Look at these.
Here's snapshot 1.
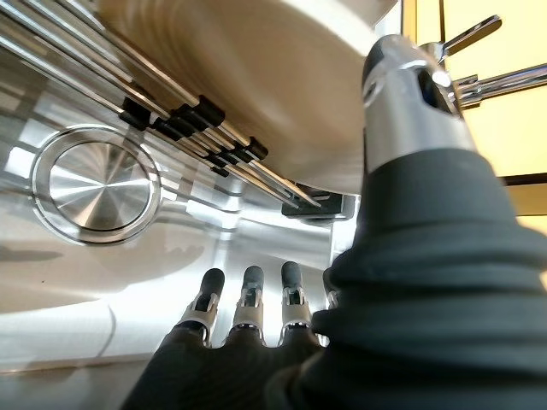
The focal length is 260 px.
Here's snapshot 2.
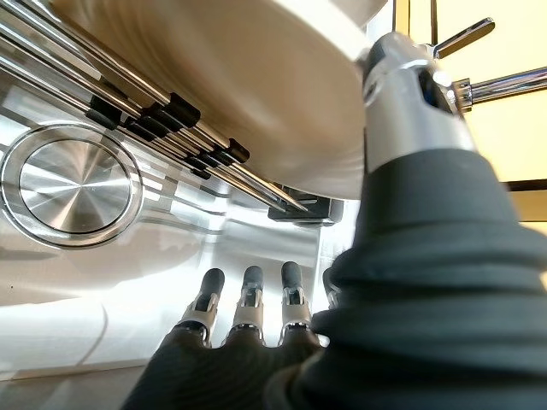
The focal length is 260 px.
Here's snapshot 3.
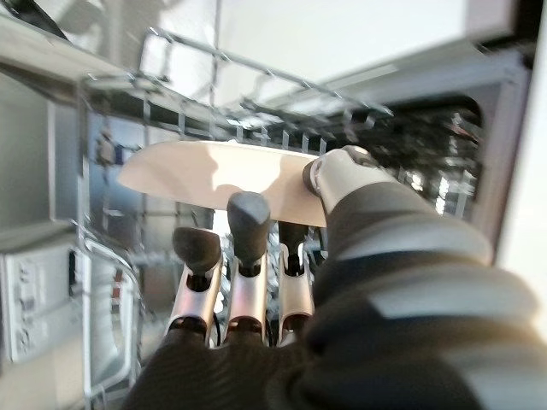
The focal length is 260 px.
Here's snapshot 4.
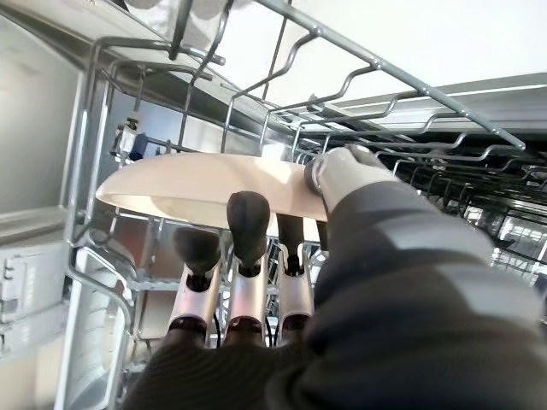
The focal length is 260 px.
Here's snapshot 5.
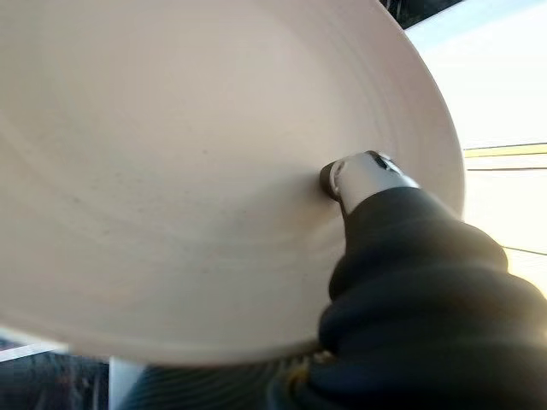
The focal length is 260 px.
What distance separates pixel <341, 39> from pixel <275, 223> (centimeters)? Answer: About 11.3 centimetres.
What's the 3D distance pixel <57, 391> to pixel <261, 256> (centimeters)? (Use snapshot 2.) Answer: About 22.8 centimetres.
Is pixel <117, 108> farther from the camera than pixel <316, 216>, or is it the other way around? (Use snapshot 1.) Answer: Pixel <316, 216>.
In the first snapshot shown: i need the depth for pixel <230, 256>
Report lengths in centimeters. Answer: About 38.8 centimetres.
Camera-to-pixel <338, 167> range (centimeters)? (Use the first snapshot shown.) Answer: About 22.1 centimetres.
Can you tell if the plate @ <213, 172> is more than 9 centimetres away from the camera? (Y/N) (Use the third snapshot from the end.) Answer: Y.
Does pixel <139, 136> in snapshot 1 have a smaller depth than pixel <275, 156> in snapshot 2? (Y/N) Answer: N.
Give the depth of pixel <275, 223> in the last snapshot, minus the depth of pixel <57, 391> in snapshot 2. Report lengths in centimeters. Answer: -11.9 centimetres.
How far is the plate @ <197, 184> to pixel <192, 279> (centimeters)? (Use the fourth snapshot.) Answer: About 4.3 centimetres.
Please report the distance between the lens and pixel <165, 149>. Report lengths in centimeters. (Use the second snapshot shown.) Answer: About 19.9 centimetres.
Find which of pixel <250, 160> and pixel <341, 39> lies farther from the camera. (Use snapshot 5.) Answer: Pixel <341, 39>.
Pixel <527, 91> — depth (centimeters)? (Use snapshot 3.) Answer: About 23.3 centimetres.
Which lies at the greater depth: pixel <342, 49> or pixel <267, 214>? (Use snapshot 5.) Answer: Pixel <342, 49>.
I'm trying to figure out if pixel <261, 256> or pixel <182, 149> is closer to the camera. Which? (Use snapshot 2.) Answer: Pixel <182, 149>.
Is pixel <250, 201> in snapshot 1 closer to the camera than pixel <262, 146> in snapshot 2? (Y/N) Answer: N.
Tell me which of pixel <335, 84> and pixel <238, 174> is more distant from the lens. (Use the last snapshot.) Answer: Pixel <335, 84>.
